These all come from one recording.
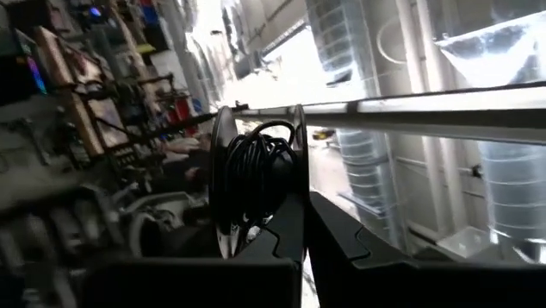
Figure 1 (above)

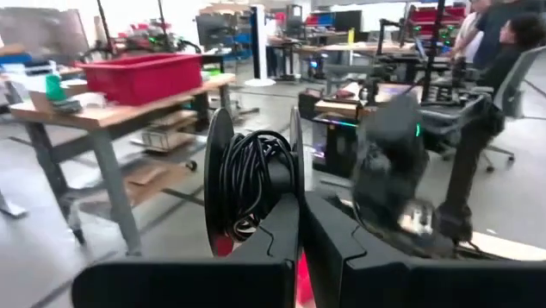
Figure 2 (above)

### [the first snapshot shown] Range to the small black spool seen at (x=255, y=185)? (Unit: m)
It's roughly 0.12 m from the lens.

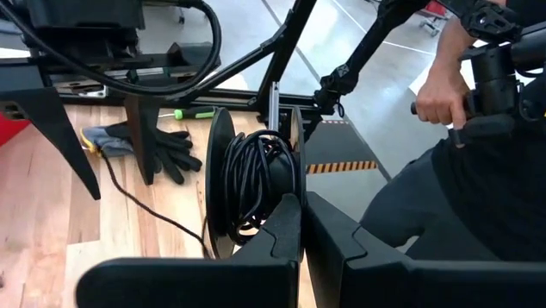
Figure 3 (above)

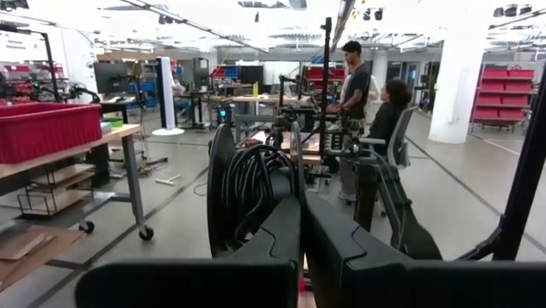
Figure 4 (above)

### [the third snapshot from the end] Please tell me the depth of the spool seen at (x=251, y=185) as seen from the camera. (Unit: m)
It's roughly 0.12 m from the lens.

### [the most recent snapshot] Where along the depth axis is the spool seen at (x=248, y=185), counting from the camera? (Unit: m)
It's about 0.12 m away.

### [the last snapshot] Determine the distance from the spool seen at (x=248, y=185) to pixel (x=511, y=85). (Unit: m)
That's roughly 7.07 m.

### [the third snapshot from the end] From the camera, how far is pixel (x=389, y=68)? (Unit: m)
I'd estimate 2.91 m.

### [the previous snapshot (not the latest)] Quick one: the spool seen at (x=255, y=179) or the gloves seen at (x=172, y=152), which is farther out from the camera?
The gloves is further.

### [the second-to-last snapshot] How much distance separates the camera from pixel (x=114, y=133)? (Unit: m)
Roughly 0.53 m.

